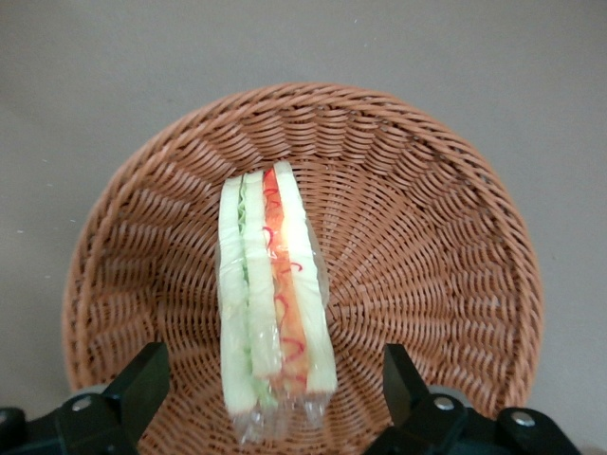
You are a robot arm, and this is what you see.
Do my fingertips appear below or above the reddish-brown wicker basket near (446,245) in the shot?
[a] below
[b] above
a
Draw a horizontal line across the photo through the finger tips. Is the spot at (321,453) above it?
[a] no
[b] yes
a
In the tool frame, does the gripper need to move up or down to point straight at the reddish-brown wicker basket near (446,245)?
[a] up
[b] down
a
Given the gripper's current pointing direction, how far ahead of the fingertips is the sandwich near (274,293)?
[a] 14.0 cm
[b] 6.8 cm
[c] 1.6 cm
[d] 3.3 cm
c
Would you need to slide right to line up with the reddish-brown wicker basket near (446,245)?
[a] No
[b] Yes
b
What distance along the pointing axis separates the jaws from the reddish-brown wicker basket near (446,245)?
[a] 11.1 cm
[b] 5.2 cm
a
